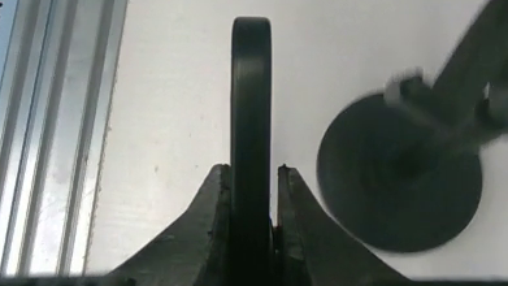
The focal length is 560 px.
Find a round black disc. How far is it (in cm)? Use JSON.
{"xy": [399, 202], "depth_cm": 37.5}
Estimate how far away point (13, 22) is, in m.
0.442
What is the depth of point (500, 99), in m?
0.198
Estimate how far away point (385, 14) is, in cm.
42.0
